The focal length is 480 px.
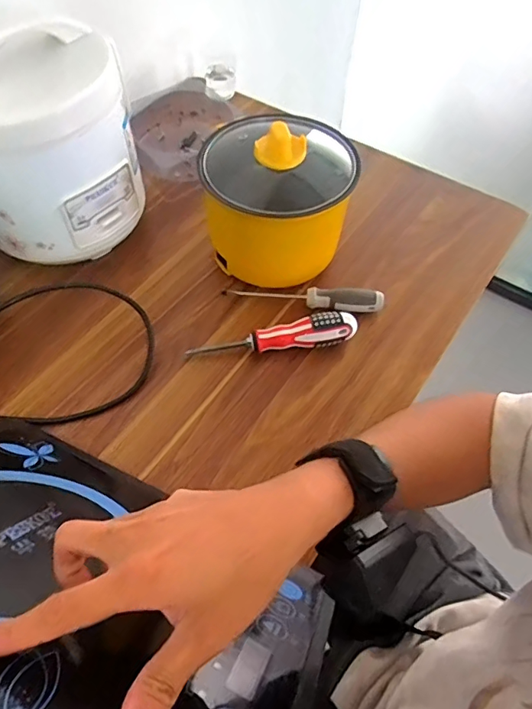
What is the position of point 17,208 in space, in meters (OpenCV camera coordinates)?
(-0.267, -0.156, 0.512)

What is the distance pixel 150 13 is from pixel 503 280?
1.261 meters

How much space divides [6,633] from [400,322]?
492 millimetres

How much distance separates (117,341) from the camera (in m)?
0.527

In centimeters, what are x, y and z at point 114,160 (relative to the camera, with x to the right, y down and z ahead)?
(-17.0, -21.6, 53.7)

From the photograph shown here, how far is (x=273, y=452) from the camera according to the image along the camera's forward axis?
46.9 cm

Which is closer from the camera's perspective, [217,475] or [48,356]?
[217,475]

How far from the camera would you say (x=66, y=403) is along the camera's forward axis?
1.634 ft

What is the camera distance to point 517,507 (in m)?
0.345

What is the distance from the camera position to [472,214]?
68.8cm

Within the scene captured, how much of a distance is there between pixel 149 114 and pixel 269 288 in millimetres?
411

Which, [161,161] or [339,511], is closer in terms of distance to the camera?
[339,511]

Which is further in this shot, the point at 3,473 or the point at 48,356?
the point at 48,356

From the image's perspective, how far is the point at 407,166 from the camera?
741 mm

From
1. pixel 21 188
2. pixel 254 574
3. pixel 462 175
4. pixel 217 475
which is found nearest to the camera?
pixel 254 574

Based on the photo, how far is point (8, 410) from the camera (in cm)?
48.9

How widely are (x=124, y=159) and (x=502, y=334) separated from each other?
4.454 feet

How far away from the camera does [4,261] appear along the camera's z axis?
1.891 ft

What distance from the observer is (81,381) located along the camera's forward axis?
20.11 inches

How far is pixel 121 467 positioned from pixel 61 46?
0.439 m

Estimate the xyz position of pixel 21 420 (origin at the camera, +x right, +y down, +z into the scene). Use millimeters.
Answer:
(-247, 67, 471)

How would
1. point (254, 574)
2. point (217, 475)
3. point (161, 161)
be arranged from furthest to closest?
point (161, 161), point (217, 475), point (254, 574)

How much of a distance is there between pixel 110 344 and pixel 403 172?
49.9 centimetres
